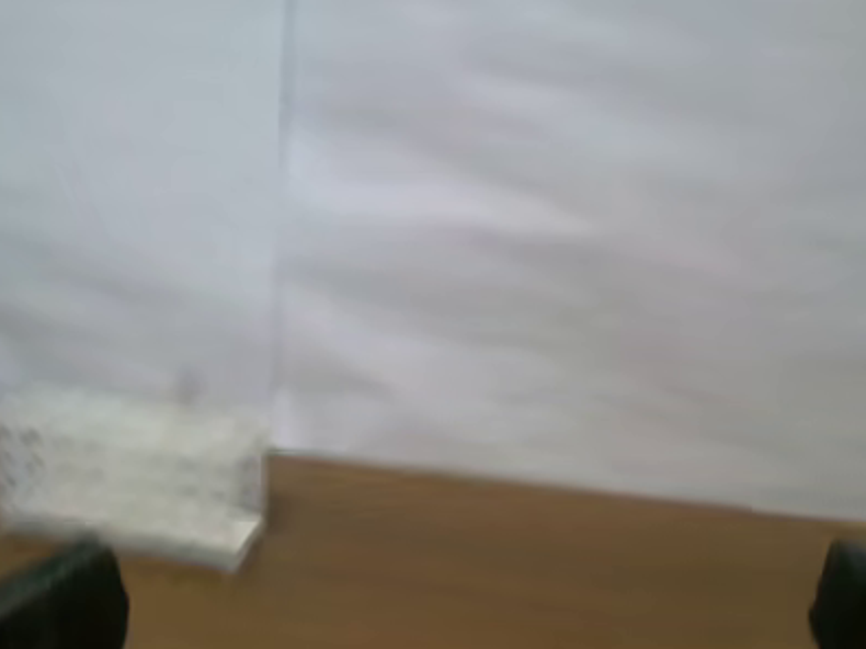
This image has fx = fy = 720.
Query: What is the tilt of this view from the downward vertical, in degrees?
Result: 75
